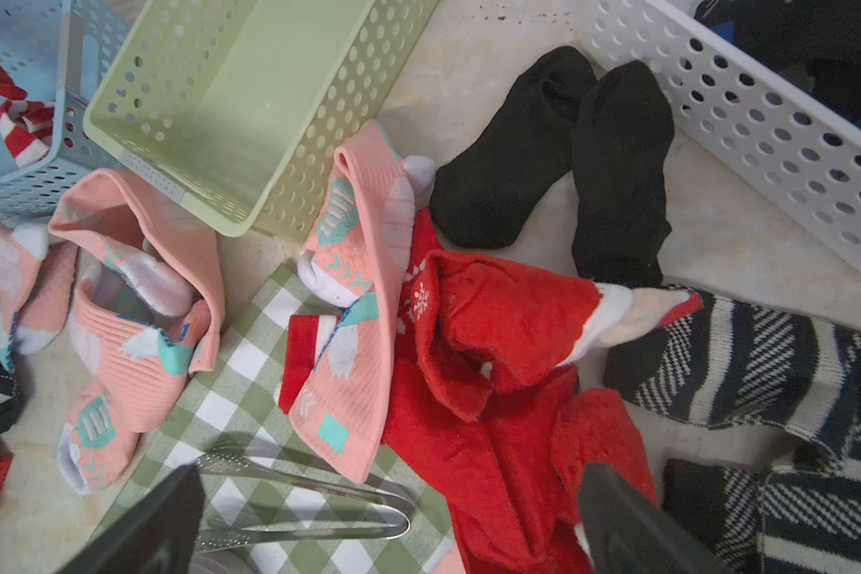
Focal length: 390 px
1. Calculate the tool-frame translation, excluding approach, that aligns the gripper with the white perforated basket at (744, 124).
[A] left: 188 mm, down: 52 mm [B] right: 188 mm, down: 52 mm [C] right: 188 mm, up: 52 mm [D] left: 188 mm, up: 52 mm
C
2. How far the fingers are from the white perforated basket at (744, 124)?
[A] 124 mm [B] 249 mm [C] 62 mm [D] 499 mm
B
